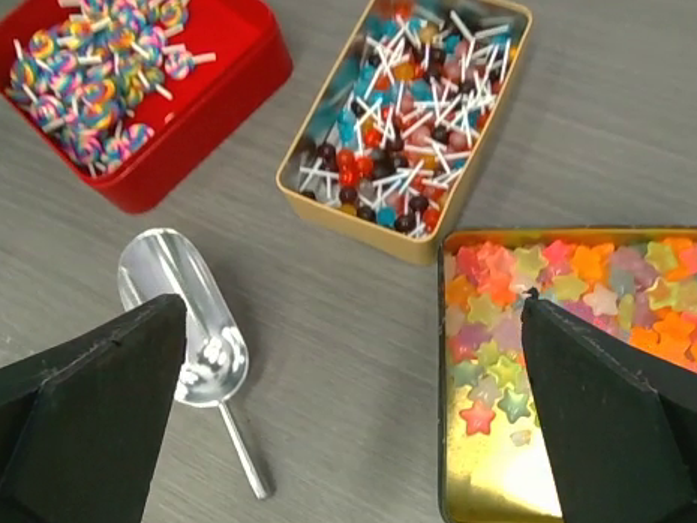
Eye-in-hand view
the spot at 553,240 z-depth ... 365 mm
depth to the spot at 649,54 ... 429 mm
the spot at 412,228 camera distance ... 404 mm
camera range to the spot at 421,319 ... 395 mm
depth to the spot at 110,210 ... 456 mm
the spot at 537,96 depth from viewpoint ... 432 mm
